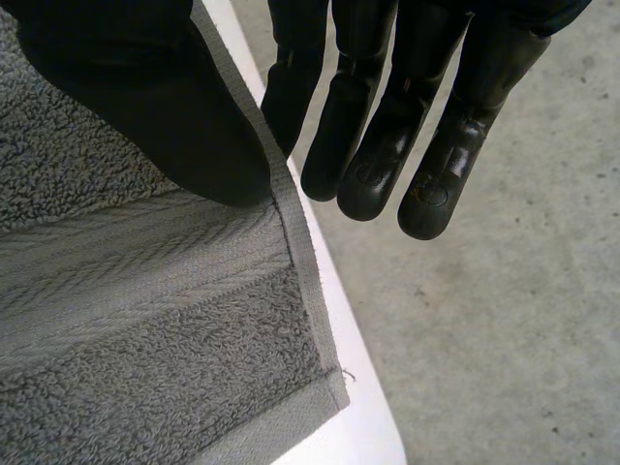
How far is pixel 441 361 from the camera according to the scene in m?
0.549

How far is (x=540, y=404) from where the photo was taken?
510 millimetres

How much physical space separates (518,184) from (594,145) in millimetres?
94

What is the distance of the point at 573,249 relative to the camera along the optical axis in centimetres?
48.3

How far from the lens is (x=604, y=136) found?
1.518 feet

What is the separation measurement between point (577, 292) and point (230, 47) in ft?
1.891

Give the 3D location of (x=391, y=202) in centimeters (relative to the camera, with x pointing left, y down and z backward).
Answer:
(-12.4, -3.8, -55.4)

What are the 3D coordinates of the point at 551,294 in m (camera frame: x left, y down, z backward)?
(-0.321, 0.085, -0.495)

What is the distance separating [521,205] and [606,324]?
180 millimetres

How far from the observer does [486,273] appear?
1.705ft

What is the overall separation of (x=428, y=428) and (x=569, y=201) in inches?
14.75

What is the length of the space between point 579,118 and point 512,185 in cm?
10.9

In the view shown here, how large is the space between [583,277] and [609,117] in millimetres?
199

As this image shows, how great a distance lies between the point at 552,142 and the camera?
0.482 m

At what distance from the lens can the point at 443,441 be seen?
557 mm

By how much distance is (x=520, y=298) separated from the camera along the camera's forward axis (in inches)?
20.01

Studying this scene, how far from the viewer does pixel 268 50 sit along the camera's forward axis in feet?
1.953

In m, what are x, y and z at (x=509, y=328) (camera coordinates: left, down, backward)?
(-0.275, 0.136, -0.516)
